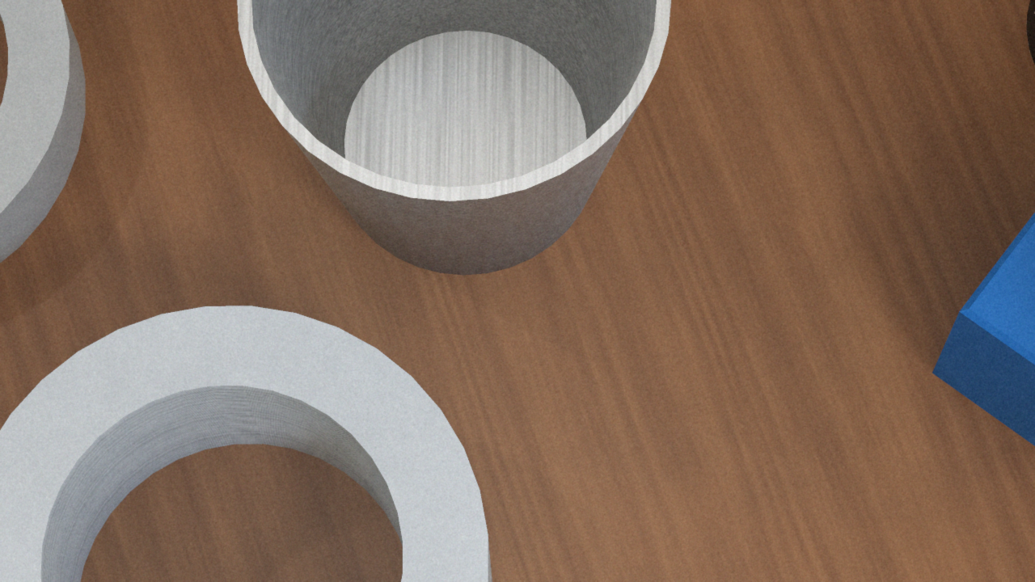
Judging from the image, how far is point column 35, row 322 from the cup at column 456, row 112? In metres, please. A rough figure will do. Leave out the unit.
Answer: 0.11
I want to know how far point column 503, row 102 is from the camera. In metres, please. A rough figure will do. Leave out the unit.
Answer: 0.68
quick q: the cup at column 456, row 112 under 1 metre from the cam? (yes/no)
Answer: Yes.
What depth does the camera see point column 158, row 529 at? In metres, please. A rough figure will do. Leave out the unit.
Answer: 0.66
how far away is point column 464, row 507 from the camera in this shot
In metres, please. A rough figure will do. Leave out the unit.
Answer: 0.61
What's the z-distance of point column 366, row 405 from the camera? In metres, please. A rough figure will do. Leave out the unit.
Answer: 0.61
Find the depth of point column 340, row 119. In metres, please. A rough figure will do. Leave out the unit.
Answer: 0.67
